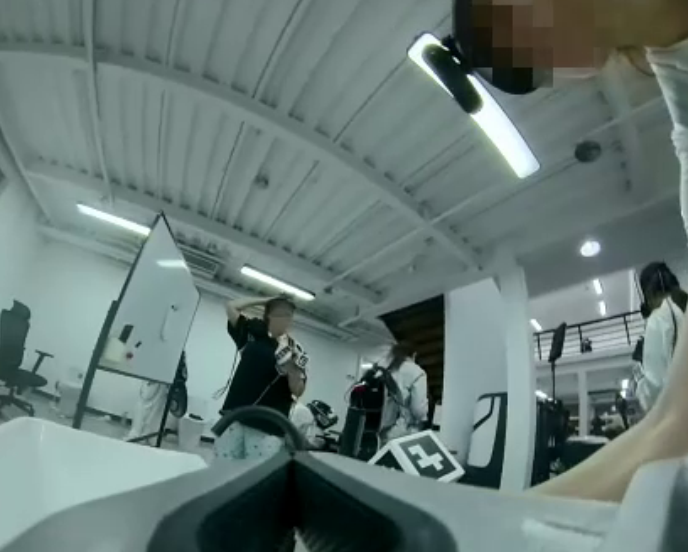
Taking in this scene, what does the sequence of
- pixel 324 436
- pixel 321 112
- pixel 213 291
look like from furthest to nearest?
1. pixel 213 291
2. pixel 324 436
3. pixel 321 112

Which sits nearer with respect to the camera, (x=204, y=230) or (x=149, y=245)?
(x=149, y=245)

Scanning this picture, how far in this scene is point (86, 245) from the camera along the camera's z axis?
267.7 cm

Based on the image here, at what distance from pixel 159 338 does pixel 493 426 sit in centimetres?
319.9

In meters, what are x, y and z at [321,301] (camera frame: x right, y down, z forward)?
(-0.374, 0.420, 4.275)

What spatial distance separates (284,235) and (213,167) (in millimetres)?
1169

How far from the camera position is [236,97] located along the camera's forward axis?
1603 millimetres

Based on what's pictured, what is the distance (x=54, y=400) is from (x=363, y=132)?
4642 millimetres

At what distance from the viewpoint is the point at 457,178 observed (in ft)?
7.248

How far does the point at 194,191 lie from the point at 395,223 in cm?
221.8

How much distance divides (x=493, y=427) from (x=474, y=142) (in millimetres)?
2648

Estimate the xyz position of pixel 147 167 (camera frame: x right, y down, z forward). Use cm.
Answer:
(-199.7, -126.1, 218.2)

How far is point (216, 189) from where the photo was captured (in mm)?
2517

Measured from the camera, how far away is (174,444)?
234.4cm

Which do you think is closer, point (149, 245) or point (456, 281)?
point (149, 245)

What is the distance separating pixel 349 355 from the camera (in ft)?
15.109

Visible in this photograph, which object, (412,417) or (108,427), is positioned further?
(108,427)

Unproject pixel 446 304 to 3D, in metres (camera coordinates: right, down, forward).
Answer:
(1.362, 0.350, 3.383)

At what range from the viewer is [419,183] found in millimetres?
2314

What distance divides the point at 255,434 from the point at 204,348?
2879 mm

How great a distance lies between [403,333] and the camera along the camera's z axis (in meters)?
4.273

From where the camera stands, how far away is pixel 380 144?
203.1 cm

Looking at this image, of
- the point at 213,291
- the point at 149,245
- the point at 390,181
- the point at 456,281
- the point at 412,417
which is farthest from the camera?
the point at 213,291
